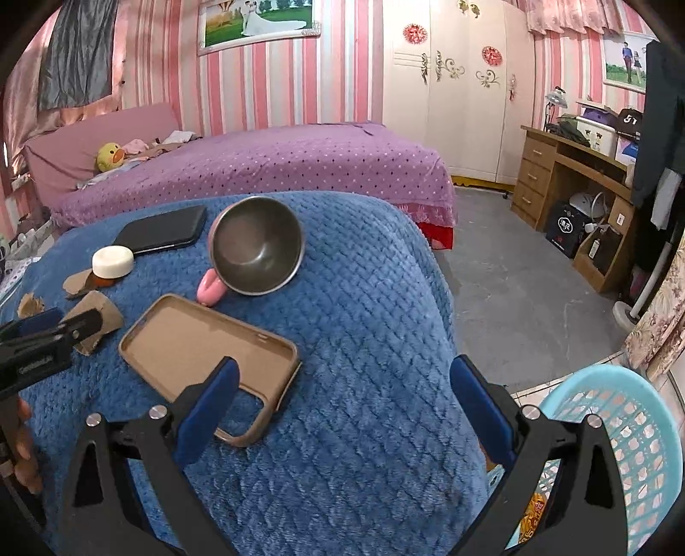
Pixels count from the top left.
**Question:** Along the viewing direction, how far away is the large bed at (x=266, y=167)? Tell me briefly.
**Answer:** It's 82.5 cm away.

**Question:** What's the camera depth reading for point (x=524, y=294)? Tell me briefly.
**Answer:** Roughly 98.6 cm from the viewpoint.

**Question:** Where in the image can you see the wooden desk?
**Answer:** (x=556, y=170)

**Question:** At which pixel can you see the grey floor, and how far away, in cm?
**Answer:** (x=513, y=278), 108.1 cm

**Question:** Does point (x=422, y=327) fall at a range of less than 50 cm from the camera? True or false?
**Answer:** true

